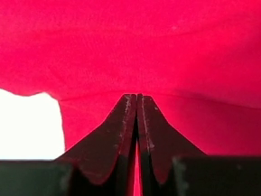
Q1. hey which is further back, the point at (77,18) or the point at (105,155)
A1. The point at (77,18).

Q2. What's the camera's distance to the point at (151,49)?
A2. Approx. 185mm.

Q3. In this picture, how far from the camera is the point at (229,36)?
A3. Approx. 166mm.

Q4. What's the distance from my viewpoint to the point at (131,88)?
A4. Approx. 197mm.

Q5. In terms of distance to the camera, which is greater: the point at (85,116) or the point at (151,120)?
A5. The point at (85,116).

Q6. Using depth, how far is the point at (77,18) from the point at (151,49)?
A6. Approx. 45mm.

